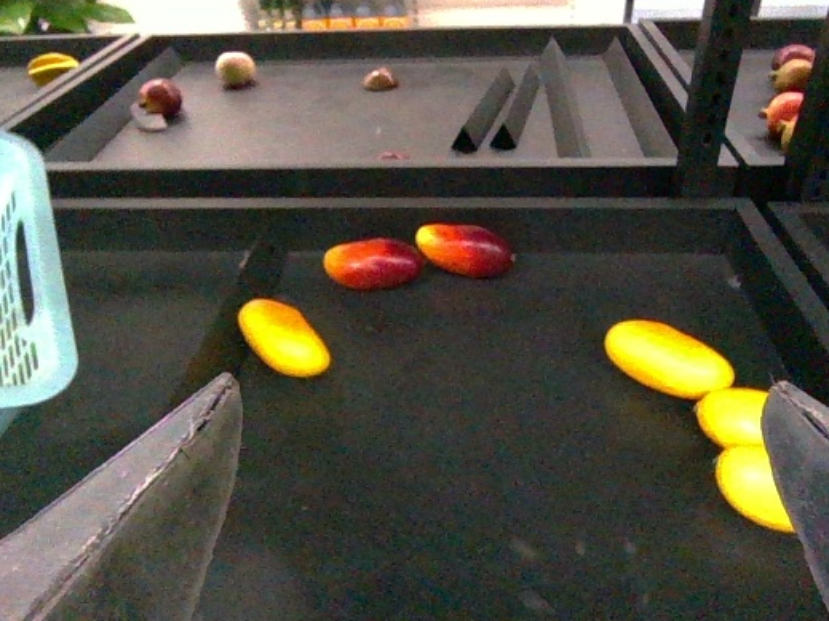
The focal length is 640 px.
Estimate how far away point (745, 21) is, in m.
0.705
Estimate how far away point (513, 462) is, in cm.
57.4
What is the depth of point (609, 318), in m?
0.733
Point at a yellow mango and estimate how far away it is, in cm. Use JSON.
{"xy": [666, 359], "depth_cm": 60.8}
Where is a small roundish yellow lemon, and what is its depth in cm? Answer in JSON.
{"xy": [745, 476], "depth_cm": 50.5}
